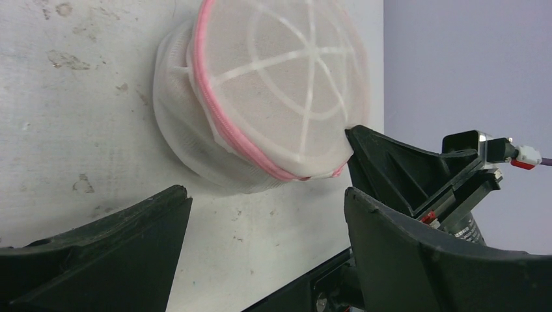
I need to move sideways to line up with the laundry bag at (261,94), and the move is 0.003m to the left.
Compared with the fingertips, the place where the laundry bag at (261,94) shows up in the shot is higher.
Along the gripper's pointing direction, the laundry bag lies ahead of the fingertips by 0.057m.
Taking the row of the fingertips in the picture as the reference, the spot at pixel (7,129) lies above it.
